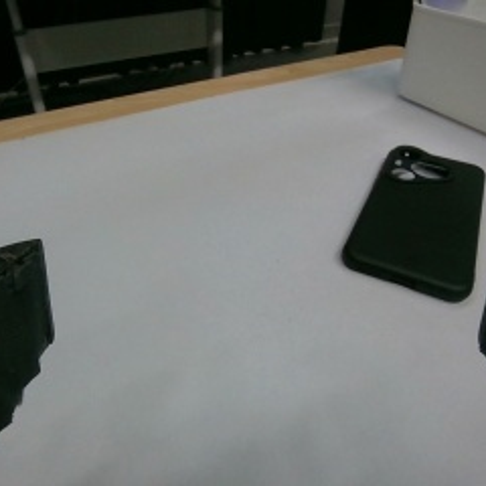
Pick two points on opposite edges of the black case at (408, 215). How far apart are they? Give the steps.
Physical size ≈ 7.5 cm
Opposite edges: (365, 201), (476, 238)
Size in pixels = √((476 - 365)² + (238 - 201)²) = 117 px
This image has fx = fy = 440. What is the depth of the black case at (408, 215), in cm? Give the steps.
Distance from the camera = focal length × physical size / size in pixels = 440 × 7.5 / 117 = 28.2 cm
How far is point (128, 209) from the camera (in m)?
0.32
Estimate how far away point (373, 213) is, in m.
0.30
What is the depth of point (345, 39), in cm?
152.6
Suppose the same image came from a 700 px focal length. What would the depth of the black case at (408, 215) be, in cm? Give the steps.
Distance from the camera = focal length × physical size / size in pixels = 700 × 7.5 / 117 = 44.9 cm
